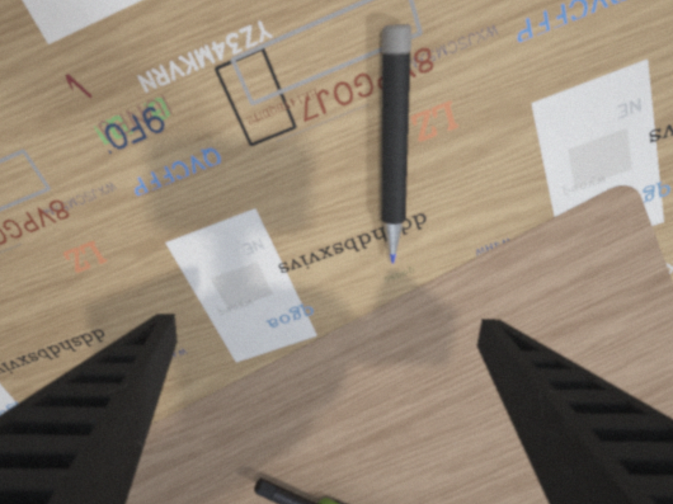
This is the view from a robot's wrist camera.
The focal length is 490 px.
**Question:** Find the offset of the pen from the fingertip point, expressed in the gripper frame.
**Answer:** Right 3.1 centimeters; up 3.9 centimeters; forward 8.1 centimeters.

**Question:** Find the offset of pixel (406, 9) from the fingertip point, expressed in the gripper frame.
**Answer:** Right 3.4 centimeters; up 8.4 centimeters; forward 9.0 centimeters.

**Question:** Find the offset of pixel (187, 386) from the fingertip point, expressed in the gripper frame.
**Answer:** Left 6.9 centimeters; down 10.4 centimeters; forward 10.1 centimeters.

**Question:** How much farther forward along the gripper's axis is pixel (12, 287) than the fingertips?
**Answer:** About 9.8 centimeters.

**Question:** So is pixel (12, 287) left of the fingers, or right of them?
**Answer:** Left.

